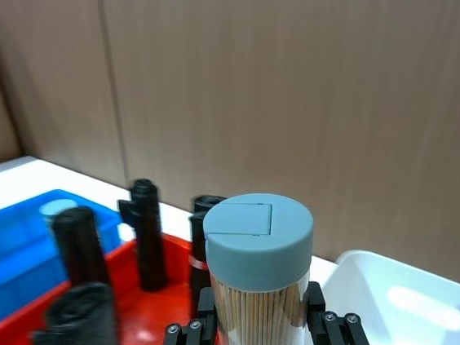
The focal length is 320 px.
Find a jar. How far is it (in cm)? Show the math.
Pixel: (258, 232)
Opposite edges: (211, 281), (308, 274)
Span in pixels = √((308 − 211)² + (281 − 274)²) = 97 px
Real span ≈ 4.0 cm
Depth = focal length × real span ÷ span in pixels = 320 × 4.0 ÷ 97 = 13.2 cm
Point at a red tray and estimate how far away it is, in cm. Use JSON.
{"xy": [146, 311], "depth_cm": 41.8}
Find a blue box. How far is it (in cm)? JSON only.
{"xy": [28, 268], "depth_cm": 38.5}
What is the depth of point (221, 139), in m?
0.547
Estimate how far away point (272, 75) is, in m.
0.458
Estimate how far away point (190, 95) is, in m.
0.540
